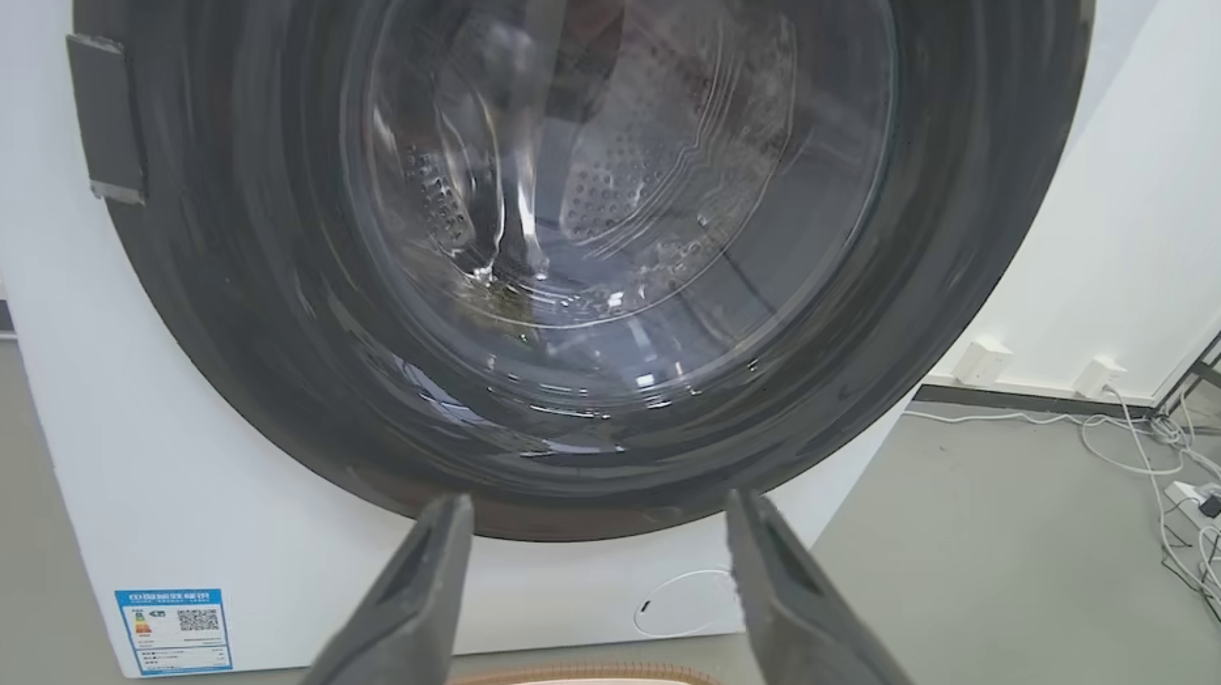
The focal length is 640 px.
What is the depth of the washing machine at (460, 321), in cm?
36.1
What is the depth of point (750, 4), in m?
0.31
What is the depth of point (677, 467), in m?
0.43
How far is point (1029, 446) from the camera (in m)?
1.15
